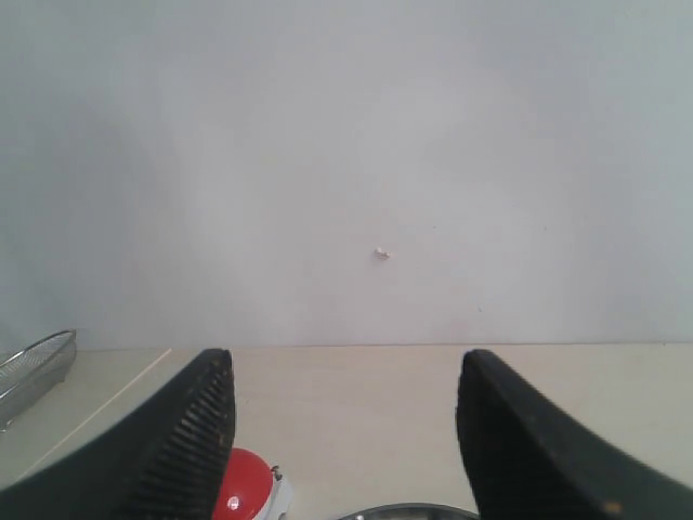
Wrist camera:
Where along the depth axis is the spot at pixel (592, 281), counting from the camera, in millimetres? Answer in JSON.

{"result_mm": 476}

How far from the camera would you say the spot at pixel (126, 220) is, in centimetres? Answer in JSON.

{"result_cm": 63.5}

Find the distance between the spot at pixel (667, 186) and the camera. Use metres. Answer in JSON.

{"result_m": 0.418}

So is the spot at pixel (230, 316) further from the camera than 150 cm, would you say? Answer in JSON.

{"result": false}

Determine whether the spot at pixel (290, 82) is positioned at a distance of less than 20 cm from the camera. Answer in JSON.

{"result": false}

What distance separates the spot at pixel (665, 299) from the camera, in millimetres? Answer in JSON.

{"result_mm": 457}

